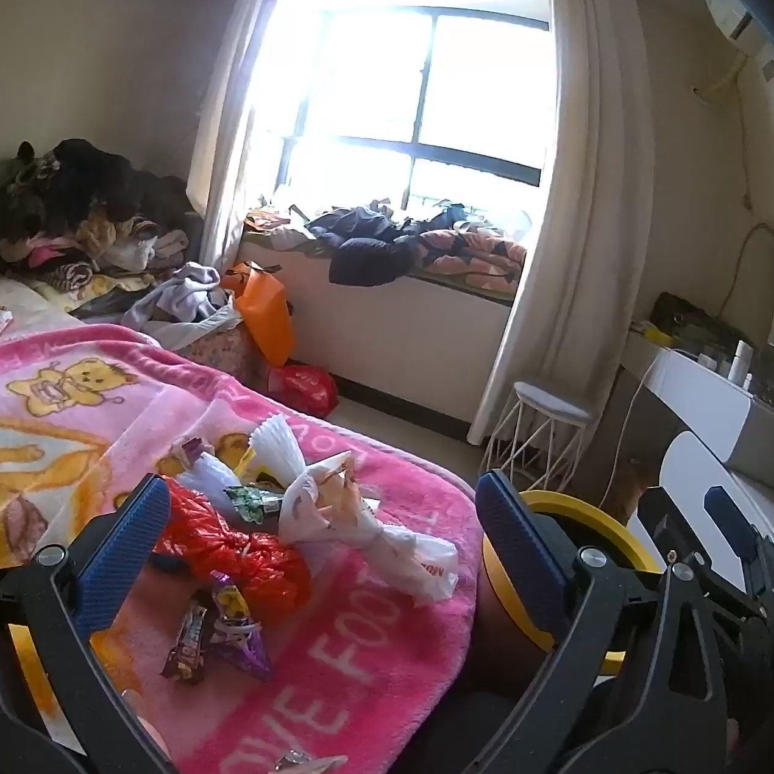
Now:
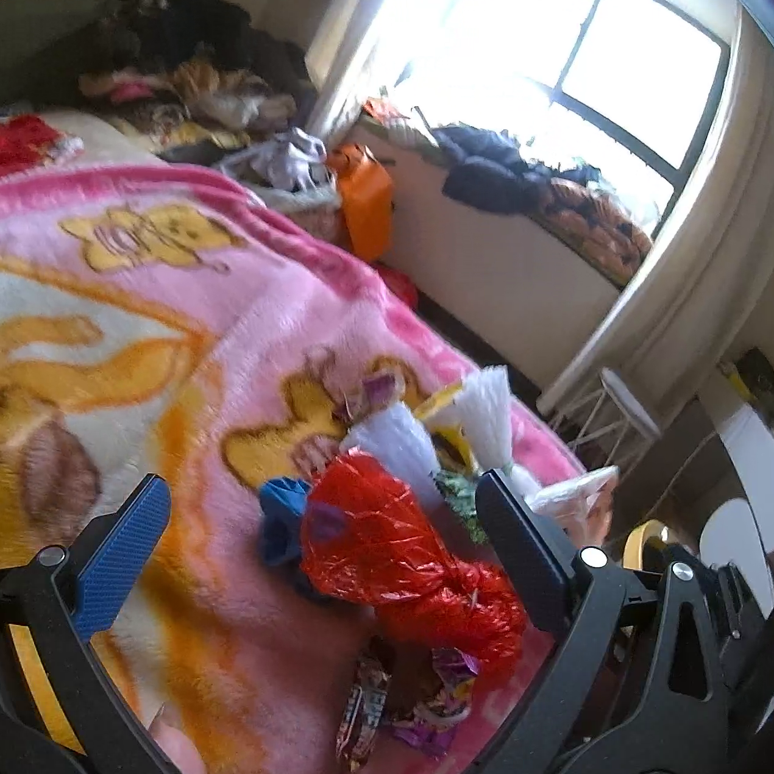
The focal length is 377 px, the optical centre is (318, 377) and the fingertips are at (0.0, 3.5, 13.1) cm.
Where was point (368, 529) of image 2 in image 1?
[175, 516]
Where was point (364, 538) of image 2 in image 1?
[172, 522]
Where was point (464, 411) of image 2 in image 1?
[256, 449]
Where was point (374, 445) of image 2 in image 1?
[191, 480]
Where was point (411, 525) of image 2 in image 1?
[198, 512]
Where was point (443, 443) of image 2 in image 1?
[268, 476]
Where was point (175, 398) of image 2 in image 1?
[85, 477]
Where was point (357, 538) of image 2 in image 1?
[169, 523]
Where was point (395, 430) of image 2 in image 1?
[205, 470]
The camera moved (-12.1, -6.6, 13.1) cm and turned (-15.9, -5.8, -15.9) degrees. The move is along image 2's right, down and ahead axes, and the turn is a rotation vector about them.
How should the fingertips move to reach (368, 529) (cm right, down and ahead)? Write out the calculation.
Same point in image 1: (175, 516)
Lens distortion: too large to triangulate
Depth by eye ≈ 15.7 cm
Right of the camera ≈ 2.3 cm
Down from the camera ≈ 6.8 cm
From the fingertips = (right, down, depth) − fingertips = (2.3, 6.8, 15.7) − (0.0, 3.5, 13.1) = (2.3, 3.3, 2.6) cm
Between the fingers? no
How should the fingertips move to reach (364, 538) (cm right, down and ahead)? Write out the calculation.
Same point in image 1: (172, 522)
Lens distortion: significant, but it mostly cancels in the depth
With the camera's turn undone = (172, 522) rotated by (15.9, 5.8, 15.9) degrees = (203, 373)
Disparity in y = 373 − 538 = -165 px
Pixels from centre = 373 − 377 = -4 px
Depth = (focal length × move down − pixels from centre × move ahead) ÷ disparity = (377 × (-6.6) − (-4) × 13.1) ÷ (-165) = (-2488.2 − (-52.4)) ÷ (-165) = -2435.8 ÷ (-165) = 14.8 cm
Right of the camera ≈ 2.0 cm
Down from the camera ≈ 6.8 cm
From the fingertips = (right, down, depth) − fingertips = (2.0, 6.8, 14.8) − (0.0, 3.5, 13.1) = (2.0, 3.3, 1.7) cm
Between the fingers? no
